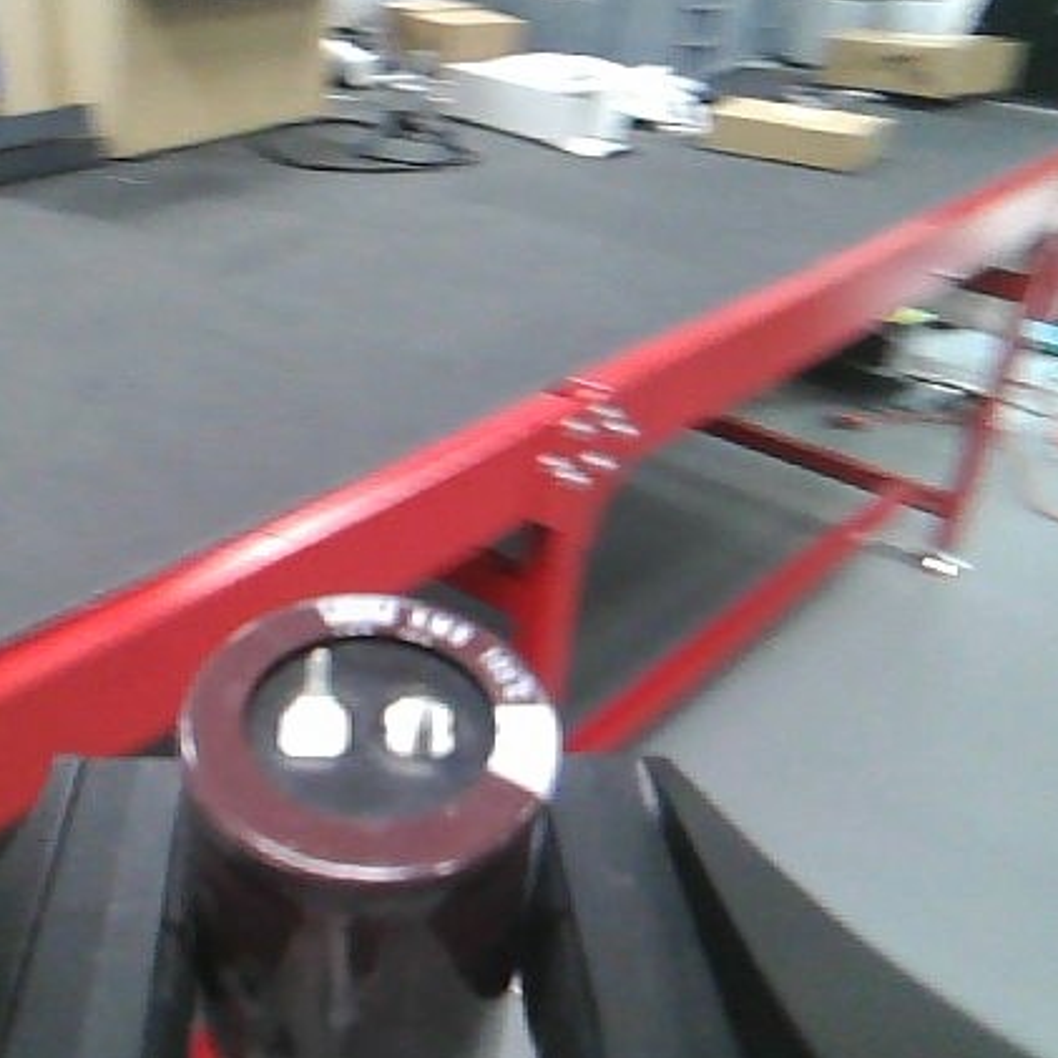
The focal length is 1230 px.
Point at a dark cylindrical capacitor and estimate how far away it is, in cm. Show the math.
Location: (365, 790)
Edge pixels: (176, 835), (534, 904)
Size in the image = √((534 - 176)² + (904 - 835)²) = 365 px
Real size ≈ 3.0 cm
Depth = focal length × real size / size in the image = 1230 × 3.0 / 365 = 10.1 cm
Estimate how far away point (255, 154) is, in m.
1.594
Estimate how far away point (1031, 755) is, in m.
2.578
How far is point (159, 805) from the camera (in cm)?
10.3
